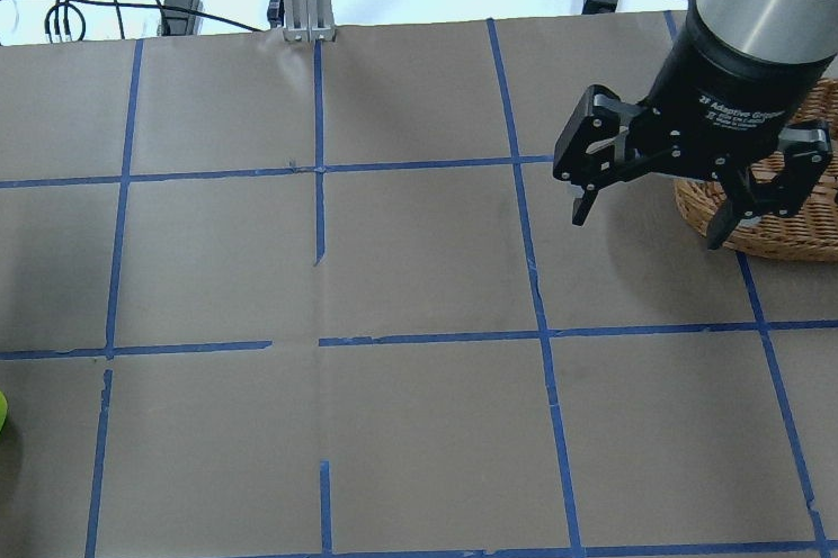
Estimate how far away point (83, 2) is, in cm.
122.0
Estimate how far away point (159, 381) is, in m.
0.872
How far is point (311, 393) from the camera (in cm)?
86.1
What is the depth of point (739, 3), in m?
0.370
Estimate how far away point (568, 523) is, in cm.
79.0
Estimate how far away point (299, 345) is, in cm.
88.2
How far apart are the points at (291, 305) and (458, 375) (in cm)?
20.7
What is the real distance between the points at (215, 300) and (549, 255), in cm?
39.0
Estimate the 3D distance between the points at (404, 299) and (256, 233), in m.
0.199
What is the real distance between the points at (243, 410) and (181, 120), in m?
0.417
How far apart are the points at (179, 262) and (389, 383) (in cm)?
29.1
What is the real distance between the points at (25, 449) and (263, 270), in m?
0.333
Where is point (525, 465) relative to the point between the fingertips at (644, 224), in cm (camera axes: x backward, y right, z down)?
-26.2, -1.1, 20.6
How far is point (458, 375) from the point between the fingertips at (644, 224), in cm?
33.7
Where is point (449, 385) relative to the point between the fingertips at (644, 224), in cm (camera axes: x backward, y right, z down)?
-30.4, -8.1, 12.5
